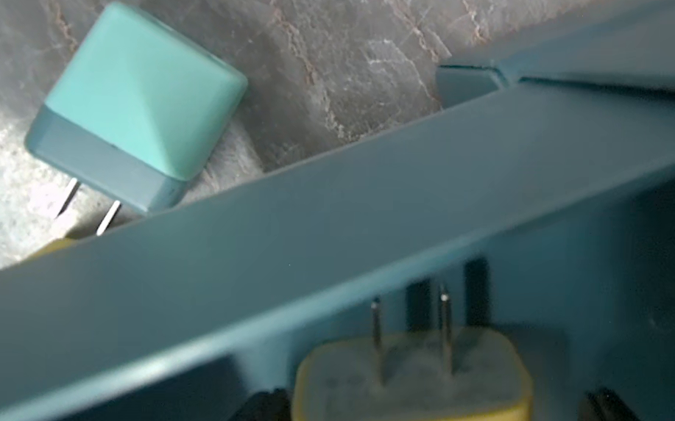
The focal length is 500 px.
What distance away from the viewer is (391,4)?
0.540ft

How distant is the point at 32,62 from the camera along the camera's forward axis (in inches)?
6.66

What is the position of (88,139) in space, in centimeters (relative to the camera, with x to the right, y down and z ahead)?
(-6.6, -2.0, 14.9)

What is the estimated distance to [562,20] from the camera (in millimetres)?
148

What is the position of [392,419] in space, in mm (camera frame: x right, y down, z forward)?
(10, 31, 86)

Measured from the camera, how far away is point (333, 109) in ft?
0.572

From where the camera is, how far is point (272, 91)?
17.2 cm

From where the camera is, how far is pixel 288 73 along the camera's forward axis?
0.171 meters

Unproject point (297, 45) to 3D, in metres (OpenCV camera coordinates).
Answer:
(-0.013, -0.053, 0.168)

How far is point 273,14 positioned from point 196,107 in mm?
41

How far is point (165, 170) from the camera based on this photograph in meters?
0.152

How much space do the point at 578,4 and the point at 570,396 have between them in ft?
0.423

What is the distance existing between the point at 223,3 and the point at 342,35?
39 mm

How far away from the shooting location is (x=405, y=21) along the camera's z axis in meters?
0.166

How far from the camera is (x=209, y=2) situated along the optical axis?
0.164m

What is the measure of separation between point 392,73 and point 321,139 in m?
0.033
